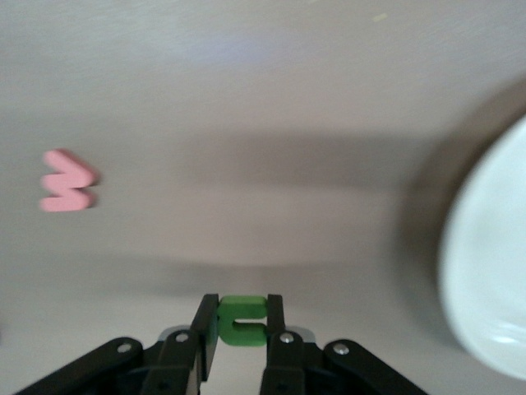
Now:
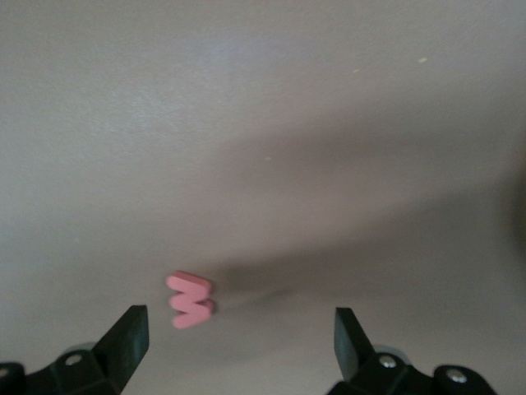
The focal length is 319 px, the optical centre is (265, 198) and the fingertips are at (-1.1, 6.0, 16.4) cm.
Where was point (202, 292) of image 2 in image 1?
[82, 180]
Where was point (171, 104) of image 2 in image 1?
out of view
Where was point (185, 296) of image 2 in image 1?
[62, 178]
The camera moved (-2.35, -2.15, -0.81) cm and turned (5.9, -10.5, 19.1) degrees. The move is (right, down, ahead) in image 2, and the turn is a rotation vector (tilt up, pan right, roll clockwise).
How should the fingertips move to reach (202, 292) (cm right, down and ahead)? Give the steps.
Same point in image 1: (82, 180)
Lens distortion: small
Corrected for the turn = (82, 180) rotated by (-5.9, 10.5, -19.1) degrees = (160, 260)
Shift in x = 160 − 202 = -42 px
Pixels from centre = 160 − 265 = -105 px
Depth = (focal length × move right − pixels from centre × move ahead) / shift = (319 × (-2.35) − (-105) × (-0.81)) / (-42) = (-749.65 − 85.05) / (-42) = -834.7 / (-42) = 19.9 cm
Right of the camera = (x − centre x) × depth / focal length = (202 − 265) × 19.9 / 319 = -3.9 cm
Down from the camera = (y − centre y) × depth / focal length = (292 − 198) × 19.9 / 319 = 5.9 cm
Offset = (right, down, depth) − fingertips = (-3.9, 5.9, 19.9) − (-1.1, 6.0, 16.4) = (-2.8, -0.1, 3.5) cm
Is that point where the fingertips would close? no
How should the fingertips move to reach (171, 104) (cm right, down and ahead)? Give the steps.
Same point in image 1: out of view, so can't triangulate
Depth ≈ 17.5 cm
Right of the camera = (x − centre x) × depth / focal length = (171 − 265) × 17.5 / 319 = -5.2 cm
Down from the camera = (y − centre y) × depth / focal length = (104 − 198) × 17.5 / 319 = -5.2 cm
Offset = (right, down, depth) − fingertips = (-5.2, -5.2, 17.5) − (-1.1, 6.0, 16.4) = (-4.1, -11.2, 1.1) cm
Is that point where the fingertips would close? no
